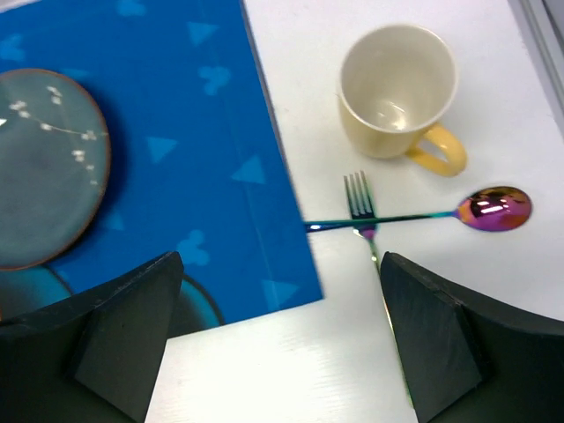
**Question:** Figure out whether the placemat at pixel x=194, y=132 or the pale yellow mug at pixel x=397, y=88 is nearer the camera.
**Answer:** The pale yellow mug.

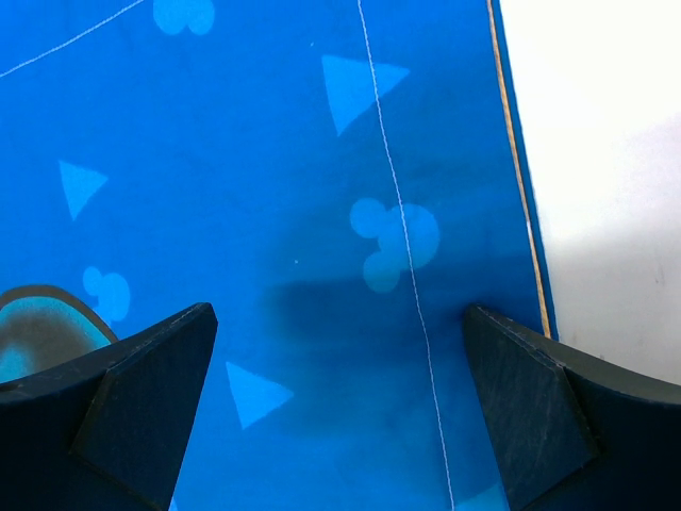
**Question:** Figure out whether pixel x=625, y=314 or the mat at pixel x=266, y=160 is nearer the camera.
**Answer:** Pixel x=625, y=314.

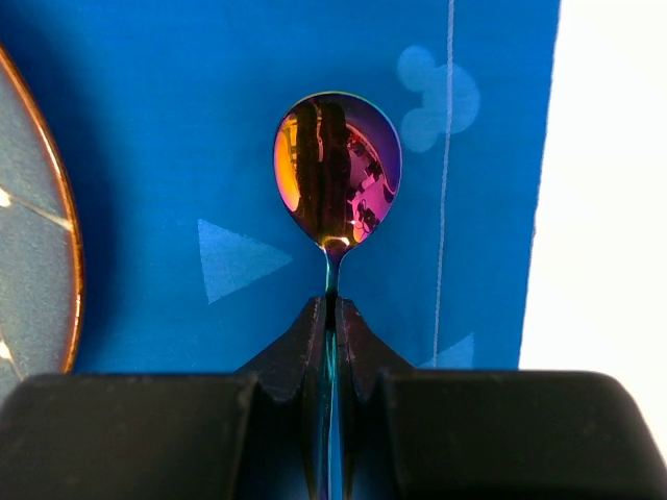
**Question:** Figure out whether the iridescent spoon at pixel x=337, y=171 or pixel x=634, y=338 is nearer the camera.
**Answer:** The iridescent spoon at pixel x=337, y=171.

